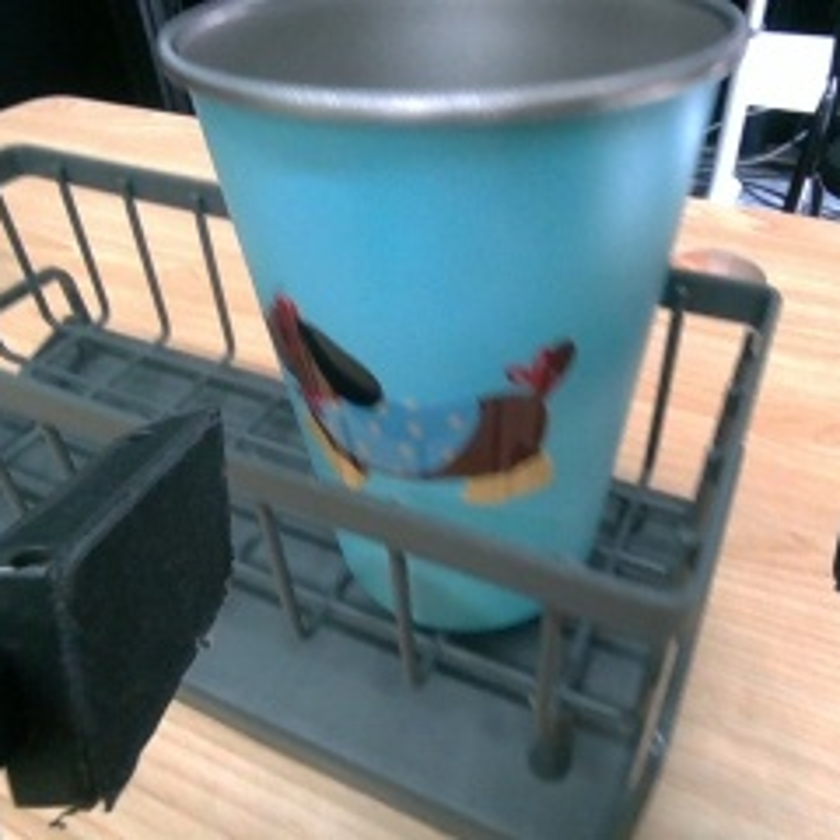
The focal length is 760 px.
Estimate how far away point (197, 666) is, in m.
0.192
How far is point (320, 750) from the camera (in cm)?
17.7
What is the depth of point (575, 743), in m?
0.169
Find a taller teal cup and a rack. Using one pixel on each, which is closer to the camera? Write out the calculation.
Taller teal cup: pixel (456, 138), depth: about 8.6 cm
Rack: pixel (64, 341), depth: about 26.3 cm
Depths: 8.6 < 26.3
Answer: taller teal cup
